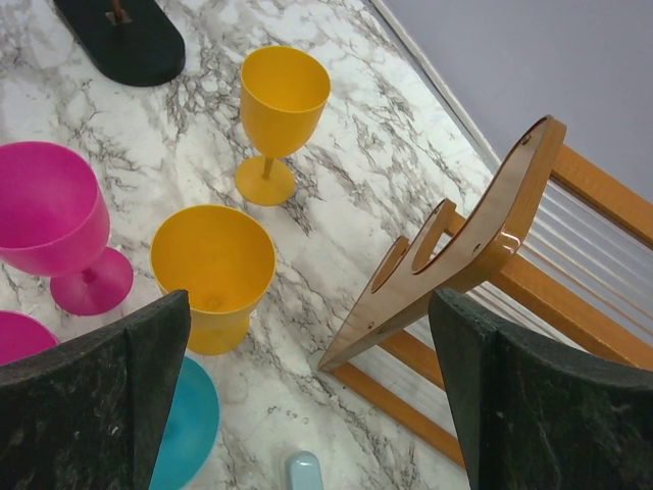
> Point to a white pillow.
No white pillow in view
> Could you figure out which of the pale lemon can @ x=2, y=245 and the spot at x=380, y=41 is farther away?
Not in frame
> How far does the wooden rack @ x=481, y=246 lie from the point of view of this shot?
18 centimetres
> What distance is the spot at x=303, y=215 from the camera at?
50 centimetres
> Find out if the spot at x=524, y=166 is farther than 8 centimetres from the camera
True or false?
True
